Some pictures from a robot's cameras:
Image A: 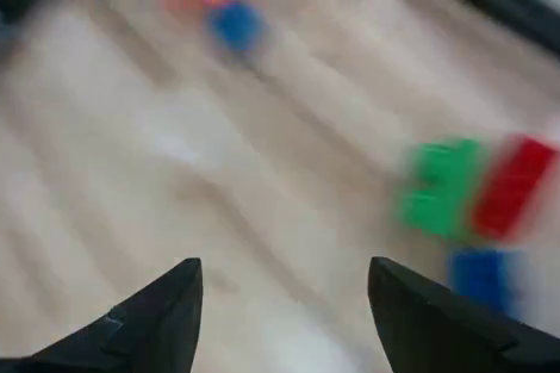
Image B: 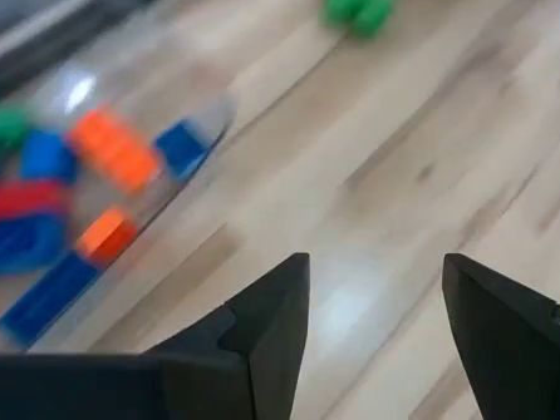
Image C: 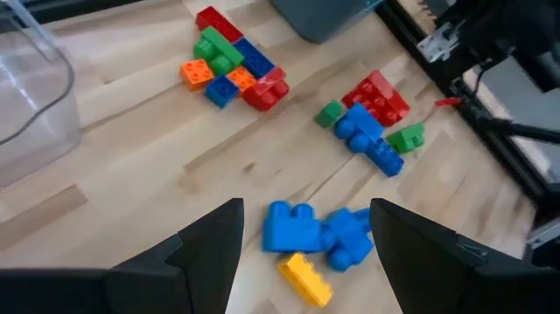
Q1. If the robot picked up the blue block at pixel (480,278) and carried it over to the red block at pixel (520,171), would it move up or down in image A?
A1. up

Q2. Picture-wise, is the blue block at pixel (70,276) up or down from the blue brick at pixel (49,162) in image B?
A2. down

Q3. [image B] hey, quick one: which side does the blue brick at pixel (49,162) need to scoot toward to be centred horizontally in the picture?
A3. right

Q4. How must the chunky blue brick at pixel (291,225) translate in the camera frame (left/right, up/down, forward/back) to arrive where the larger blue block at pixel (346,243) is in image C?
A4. 0.071 metres to the right, 0.029 metres down, 0.023 metres forward

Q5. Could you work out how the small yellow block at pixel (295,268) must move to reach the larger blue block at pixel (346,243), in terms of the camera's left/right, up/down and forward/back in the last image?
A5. 0.065 metres to the right, 0.017 metres up, 0.038 metres forward

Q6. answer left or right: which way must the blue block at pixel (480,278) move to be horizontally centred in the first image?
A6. left

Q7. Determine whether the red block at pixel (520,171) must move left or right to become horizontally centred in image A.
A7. left

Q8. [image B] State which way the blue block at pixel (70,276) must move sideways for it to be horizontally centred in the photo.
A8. right

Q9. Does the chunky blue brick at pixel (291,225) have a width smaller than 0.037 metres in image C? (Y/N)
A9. N

